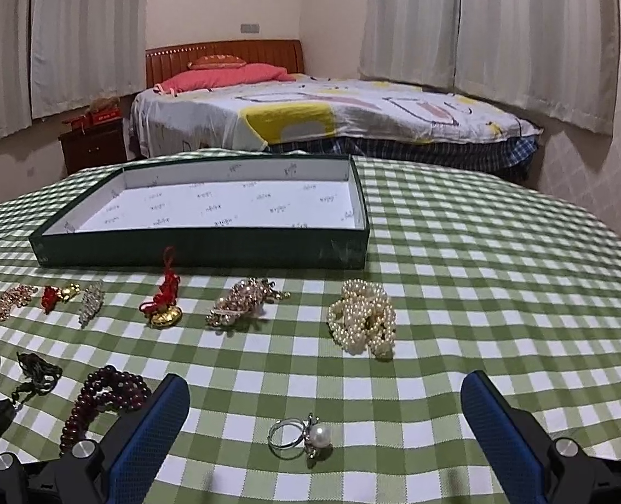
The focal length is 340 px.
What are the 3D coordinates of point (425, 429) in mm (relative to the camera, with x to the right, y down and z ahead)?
(55, 84, 138)

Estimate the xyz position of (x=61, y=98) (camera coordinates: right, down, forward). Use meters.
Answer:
(-1.773, -1.146, 1.717)

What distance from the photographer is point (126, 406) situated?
138 mm

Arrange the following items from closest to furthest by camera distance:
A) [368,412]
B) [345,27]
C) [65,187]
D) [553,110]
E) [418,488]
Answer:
[418,488]
[368,412]
[65,187]
[553,110]
[345,27]

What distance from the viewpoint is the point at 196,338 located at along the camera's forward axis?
19.5 centimetres

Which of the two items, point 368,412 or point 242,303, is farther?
point 242,303

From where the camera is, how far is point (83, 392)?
14.1 centimetres

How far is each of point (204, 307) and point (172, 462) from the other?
0.113 meters

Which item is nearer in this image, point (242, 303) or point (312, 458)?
point (312, 458)

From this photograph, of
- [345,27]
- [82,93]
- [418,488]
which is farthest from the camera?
[345,27]

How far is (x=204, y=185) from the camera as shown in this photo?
42.5 cm

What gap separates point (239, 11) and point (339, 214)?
2.878 meters

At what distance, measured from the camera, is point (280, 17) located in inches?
98.02

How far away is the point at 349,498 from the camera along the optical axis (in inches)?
4.29

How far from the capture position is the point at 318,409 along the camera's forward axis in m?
0.152

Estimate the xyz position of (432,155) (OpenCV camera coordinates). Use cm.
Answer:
(37.1, -30.4, 96.2)

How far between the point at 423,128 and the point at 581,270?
2.450 feet

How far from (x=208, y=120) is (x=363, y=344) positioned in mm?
751

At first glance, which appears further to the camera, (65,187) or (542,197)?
(65,187)

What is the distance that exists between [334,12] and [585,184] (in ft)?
7.288

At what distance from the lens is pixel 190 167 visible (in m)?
0.429

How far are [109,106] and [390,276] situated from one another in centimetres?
238.1

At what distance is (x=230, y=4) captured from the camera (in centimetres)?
221.0
